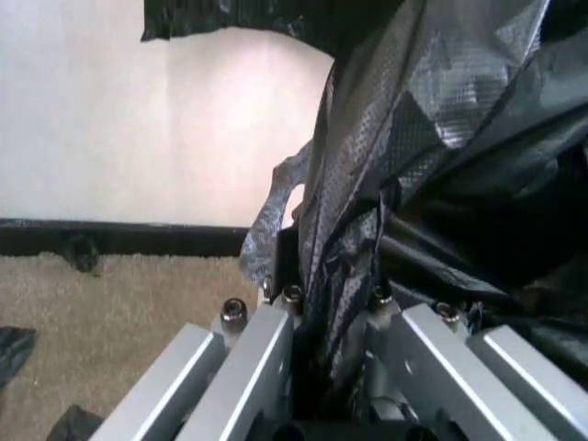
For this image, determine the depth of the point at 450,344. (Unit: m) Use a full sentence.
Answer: Looking through the camera, the point at 450,344 is about 0.072 m away.
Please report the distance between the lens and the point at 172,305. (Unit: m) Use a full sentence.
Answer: From where the picture was taken, the point at 172,305 is about 0.460 m away.
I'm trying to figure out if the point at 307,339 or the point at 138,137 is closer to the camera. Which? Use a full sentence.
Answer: Comparing how far the point at 307,339 and the point at 138,137 are from the camera, the nearer is the point at 307,339.
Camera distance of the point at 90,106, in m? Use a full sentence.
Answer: Along the camera's viewing axis, the point at 90,106 is 0.350 m out.
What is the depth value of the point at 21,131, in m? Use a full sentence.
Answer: The z-distance from the camera to the point at 21,131 is 0.348 m.
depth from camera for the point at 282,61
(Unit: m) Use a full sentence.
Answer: The point at 282,61 is at a depth of 0.374 m.
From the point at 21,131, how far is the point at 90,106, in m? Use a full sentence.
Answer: In the real scene, the point at 21,131 and the point at 90,106 are separated by 0.083 m, point to point.
